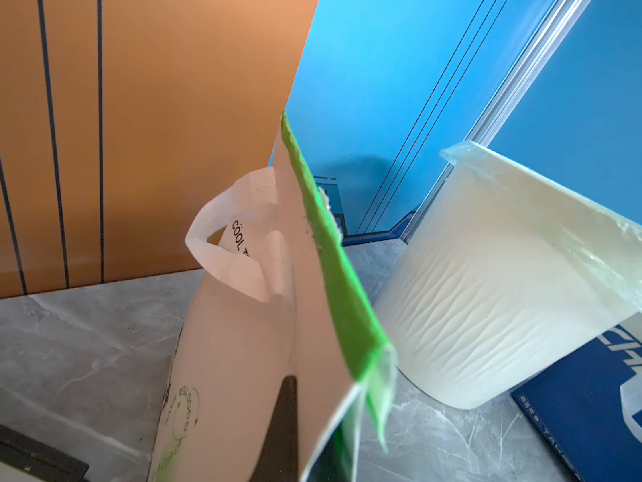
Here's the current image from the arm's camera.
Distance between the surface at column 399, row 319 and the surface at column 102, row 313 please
Around 39.3 cm, point to point.
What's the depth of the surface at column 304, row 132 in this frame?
It's about 40.2 cm away.
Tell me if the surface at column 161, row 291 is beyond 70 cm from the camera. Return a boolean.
False
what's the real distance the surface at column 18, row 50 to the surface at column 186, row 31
The distance is about 12.6 cm.
